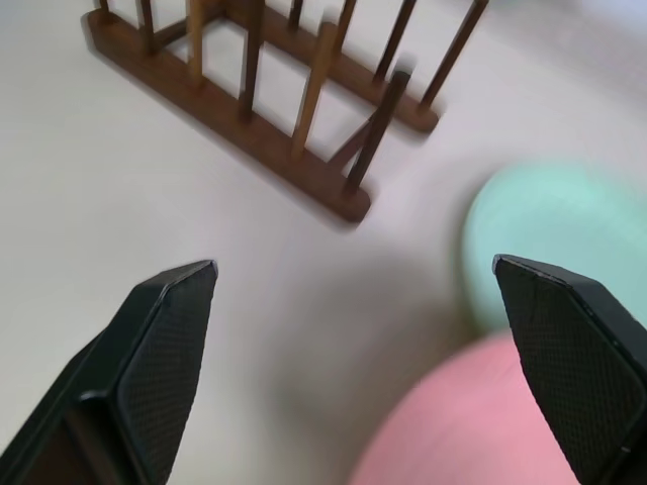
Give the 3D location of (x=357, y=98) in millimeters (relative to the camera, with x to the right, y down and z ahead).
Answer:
(27, -103, 283)

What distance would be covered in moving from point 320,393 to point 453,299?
0.283 feet

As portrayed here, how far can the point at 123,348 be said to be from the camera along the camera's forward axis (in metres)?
0.06

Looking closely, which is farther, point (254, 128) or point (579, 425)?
point (254, 128)

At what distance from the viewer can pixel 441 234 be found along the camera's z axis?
23.1 cm

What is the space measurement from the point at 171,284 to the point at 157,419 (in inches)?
0.92

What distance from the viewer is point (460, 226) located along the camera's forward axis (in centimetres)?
23.7

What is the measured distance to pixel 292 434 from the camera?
160 millimetres

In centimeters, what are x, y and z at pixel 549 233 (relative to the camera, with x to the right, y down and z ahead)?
(14.0, -0.6, 24.0)

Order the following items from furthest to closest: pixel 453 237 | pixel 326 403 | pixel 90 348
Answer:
1. pixel 453 237
2. pixel 326 403
3. pixel 90 348

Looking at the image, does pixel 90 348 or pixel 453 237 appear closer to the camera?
pixel 90 348

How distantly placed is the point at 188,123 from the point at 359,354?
0.17 m

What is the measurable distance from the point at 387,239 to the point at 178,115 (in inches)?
5.82

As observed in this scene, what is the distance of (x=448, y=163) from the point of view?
0.27 m

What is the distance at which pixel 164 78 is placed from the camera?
9.55 inches

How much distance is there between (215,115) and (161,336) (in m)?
0.20

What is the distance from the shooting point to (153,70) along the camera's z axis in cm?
24.4

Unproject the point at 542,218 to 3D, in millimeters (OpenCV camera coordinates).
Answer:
(137, -15, 243)

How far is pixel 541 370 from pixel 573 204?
0.22m

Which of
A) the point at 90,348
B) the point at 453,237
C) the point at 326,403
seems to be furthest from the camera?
the point at 453,237

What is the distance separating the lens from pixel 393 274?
21.1 cm

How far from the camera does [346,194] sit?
0.735 ft

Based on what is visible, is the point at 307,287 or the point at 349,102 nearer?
the point at 307,287
